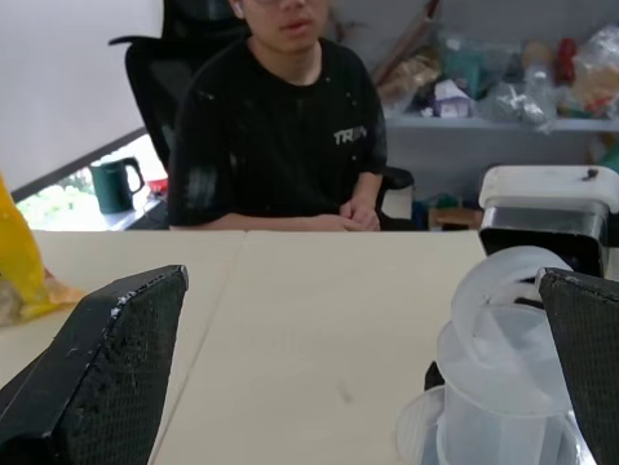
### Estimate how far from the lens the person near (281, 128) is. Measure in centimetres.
93.0 cm

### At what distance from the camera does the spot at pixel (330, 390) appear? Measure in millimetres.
427 mm

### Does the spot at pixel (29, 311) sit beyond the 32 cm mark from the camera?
Yes

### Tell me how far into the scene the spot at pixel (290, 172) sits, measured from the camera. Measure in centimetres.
94.8 cm

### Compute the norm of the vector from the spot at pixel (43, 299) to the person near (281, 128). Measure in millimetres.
530 mm

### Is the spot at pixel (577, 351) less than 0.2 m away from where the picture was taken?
Yes

